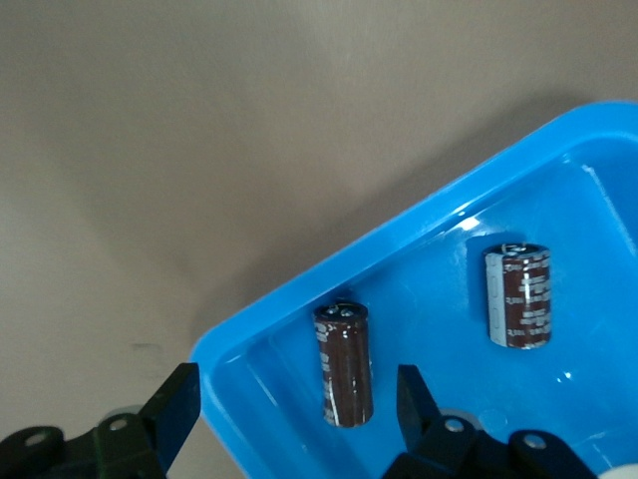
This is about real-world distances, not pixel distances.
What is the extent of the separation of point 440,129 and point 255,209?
108 millimetres

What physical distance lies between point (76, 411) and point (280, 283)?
175mm

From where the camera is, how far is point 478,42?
0.189 metres

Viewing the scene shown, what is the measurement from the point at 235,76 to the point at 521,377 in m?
0.230

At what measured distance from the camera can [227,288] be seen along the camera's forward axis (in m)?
0.232

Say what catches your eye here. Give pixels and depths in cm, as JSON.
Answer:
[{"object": "brown capacitor", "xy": [344, 363], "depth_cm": 19.7}]

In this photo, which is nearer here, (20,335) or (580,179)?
(580,179)

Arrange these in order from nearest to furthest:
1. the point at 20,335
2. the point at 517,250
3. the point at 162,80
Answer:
the point at 517,250, the point at 162,80, the point at 20,335

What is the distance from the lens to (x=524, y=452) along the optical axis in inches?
3.82

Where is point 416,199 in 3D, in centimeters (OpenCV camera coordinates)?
(5.1, -2.4, 20.8)

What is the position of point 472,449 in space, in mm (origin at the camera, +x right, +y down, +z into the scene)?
(40, 55, 102)

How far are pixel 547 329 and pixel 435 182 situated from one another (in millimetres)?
91

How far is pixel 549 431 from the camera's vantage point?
221mm

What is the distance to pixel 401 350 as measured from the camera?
22.3 cm

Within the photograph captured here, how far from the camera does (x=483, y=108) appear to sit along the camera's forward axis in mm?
195

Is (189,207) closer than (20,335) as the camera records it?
Yes

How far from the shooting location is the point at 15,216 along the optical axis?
0.238 m

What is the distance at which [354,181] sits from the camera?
0.690 ft
